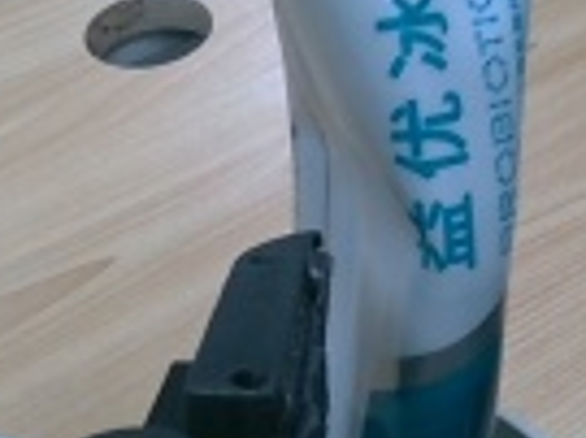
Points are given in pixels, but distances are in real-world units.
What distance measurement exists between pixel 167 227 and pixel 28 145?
0.068 m

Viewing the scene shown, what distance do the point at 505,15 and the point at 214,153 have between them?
25.1 cm

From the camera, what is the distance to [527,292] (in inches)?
10.65

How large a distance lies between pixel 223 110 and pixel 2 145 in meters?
0.077

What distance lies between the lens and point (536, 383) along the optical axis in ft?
0.814

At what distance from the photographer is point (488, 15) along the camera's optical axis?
0.251 feet

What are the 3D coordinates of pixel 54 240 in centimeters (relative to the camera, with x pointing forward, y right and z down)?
(30.1, -7.4, 0.7)

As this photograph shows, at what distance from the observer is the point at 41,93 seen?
0.355 m

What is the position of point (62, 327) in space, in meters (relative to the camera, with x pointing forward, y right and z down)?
(0.277, -0.066, 0.032)

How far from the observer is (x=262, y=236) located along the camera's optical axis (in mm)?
295

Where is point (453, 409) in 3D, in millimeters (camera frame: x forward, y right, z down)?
(85, 15, 18)

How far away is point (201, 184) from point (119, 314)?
0.185 feet

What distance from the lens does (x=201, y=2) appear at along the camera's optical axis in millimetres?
390

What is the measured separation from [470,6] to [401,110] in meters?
0.010

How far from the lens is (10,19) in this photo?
1.283 feet

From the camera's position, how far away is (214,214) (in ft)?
0.995

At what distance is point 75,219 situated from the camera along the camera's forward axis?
30.8 cm
